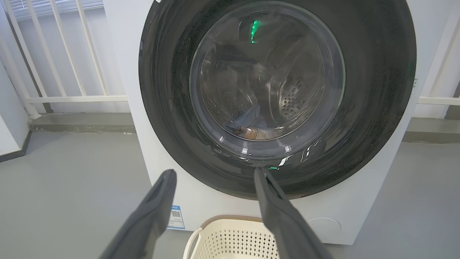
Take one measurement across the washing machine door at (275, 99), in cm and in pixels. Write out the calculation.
True span ≈ 45.0 cm
Opposite edges: (142, 99), (408, 99)
Span in the image = 408 - 142 = 266 px
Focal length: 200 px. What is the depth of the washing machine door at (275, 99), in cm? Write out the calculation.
Depth = focal length · true span / span in the image = 200 · 45.0 / 266 = 33.8 cm
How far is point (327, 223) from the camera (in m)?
0.50
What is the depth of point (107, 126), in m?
1.14
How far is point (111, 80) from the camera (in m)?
1.07
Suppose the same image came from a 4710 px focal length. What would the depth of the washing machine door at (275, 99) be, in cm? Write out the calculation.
Depth = focal length · true span / span in the image = 4710 · 45.0 / 266 = 796.8 cm
